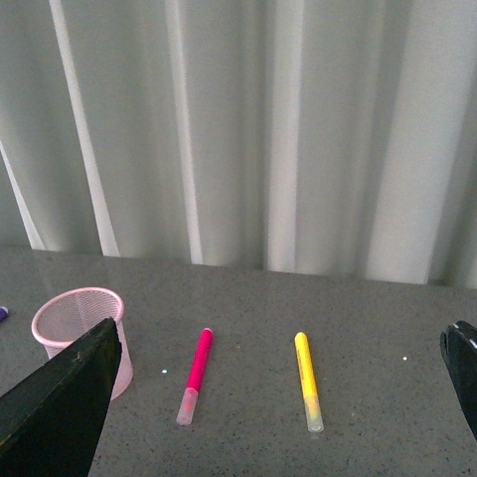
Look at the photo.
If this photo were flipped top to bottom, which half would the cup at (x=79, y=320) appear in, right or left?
Left.

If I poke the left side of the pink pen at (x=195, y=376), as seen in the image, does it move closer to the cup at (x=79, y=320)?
No.

